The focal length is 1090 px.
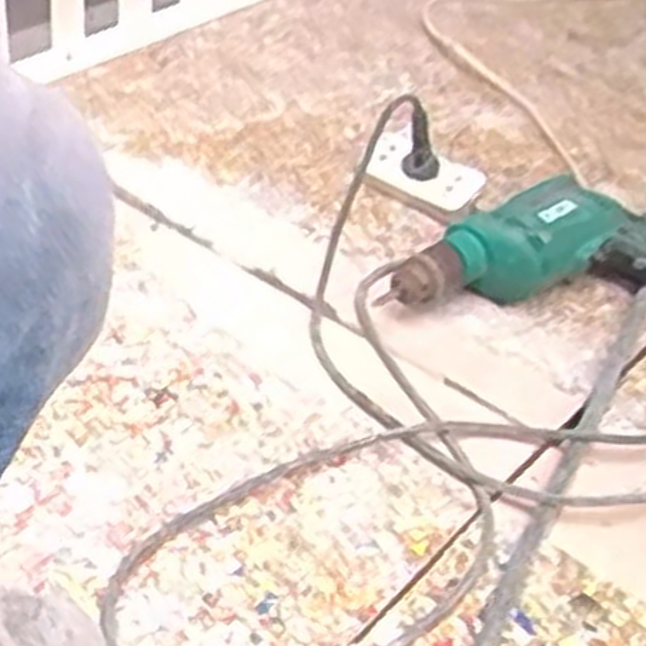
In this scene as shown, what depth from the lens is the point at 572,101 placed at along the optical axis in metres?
1.179

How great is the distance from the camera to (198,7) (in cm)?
125.1

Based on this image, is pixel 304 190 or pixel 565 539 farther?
pixel 304 190

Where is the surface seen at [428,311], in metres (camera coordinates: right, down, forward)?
(0.085, -0.009, 0.892)

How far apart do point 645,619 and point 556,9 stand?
35.07 inches

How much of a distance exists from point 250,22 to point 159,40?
0.343ft

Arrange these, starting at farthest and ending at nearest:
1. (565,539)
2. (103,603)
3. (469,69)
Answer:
1. (469,69)
2. (565,539)
3. (103,603)

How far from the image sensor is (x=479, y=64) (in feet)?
3.979

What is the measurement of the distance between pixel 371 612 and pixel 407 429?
0.513 feet

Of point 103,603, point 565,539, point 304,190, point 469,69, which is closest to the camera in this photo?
point 103,603

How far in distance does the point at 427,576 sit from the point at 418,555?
0.063ft

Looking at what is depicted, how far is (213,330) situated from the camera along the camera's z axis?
0.849 m

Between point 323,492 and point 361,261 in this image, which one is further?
point 361,261

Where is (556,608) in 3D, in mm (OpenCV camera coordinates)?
(146, 179, 679)

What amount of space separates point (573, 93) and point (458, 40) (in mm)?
146

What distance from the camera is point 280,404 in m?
0.795

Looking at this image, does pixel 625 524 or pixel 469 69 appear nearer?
pixel 625 524

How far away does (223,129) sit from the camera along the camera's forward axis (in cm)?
107.2

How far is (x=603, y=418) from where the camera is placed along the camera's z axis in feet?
2.654

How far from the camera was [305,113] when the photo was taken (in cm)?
110.6

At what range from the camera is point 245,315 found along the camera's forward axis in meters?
0.858

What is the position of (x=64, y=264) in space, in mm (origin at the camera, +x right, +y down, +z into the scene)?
(-69, -16, 287)

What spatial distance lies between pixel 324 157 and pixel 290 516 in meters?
0.444
